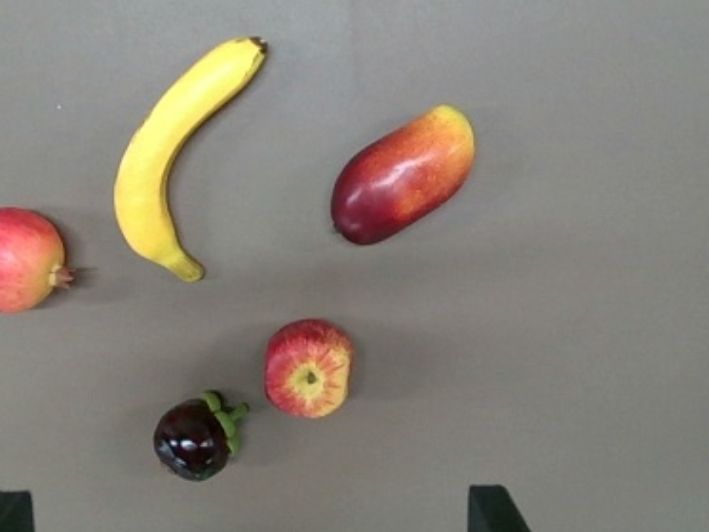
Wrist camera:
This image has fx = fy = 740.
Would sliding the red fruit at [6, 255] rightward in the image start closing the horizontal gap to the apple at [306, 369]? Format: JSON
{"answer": "yes"}
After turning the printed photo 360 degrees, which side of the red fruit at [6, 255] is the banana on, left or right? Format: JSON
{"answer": "right"}
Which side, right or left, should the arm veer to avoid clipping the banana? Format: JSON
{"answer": "right"}
